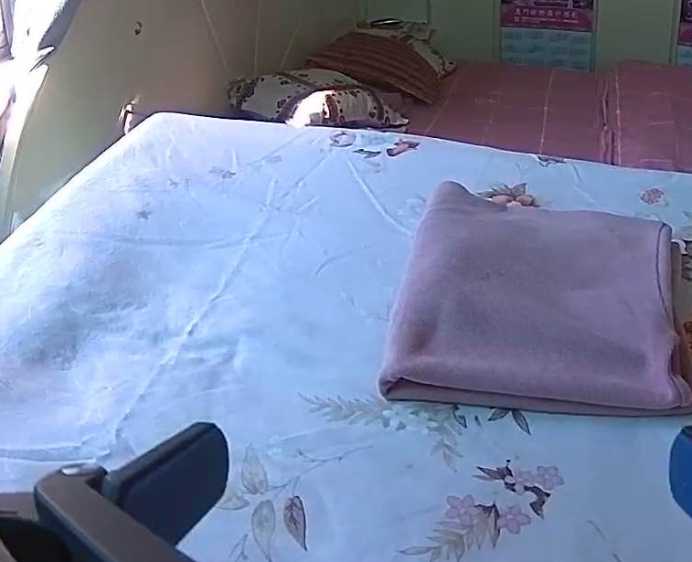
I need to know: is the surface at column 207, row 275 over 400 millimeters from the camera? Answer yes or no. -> Yes
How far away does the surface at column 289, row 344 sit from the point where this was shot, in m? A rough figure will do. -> 0.58 meters
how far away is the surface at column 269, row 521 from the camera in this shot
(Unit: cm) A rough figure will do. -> 43 centimeters
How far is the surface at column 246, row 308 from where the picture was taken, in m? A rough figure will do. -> 0.62 meters
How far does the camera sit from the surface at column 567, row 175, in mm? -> 802 millimeters
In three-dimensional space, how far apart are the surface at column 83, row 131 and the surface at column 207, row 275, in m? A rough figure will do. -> 0.71 meters
